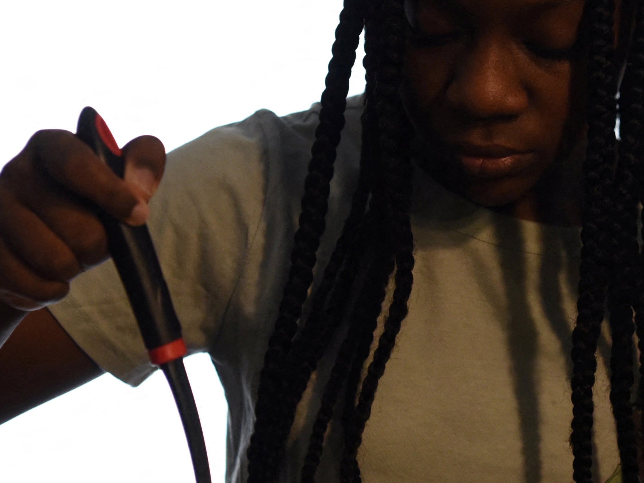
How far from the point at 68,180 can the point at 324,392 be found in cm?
40

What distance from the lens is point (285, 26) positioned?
227 centimetres

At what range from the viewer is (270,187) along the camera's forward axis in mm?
1115

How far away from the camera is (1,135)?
7.78ft

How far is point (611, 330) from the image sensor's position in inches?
40.2

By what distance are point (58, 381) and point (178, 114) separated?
130cm

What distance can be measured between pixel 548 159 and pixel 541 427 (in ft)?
0.78

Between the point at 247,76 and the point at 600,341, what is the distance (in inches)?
52.0

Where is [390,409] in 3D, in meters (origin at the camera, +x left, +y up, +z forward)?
(-0.06, -0.14, 1.06)

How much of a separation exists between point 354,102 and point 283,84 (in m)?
1.12

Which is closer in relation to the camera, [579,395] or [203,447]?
[203,447]

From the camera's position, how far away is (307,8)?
226 centimetres

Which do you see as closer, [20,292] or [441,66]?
[20,292]

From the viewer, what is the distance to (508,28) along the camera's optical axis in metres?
0.90

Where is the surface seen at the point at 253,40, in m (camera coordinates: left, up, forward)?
(0.12, 0.36, 2.28)

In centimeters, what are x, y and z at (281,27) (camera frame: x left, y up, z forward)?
(7, 38, 227)

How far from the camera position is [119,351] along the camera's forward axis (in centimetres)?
103

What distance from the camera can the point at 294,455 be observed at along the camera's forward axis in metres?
1.09

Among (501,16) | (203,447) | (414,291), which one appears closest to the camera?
(203,447)

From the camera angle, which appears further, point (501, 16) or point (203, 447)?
point (501, 16)

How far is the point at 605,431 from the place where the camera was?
105 centimetres

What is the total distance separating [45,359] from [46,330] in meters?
0.02

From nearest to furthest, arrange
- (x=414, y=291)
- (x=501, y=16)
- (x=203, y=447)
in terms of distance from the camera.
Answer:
1. (x=203, y=447)
2. (x=501, y=16)
3. (x=414, y=291)
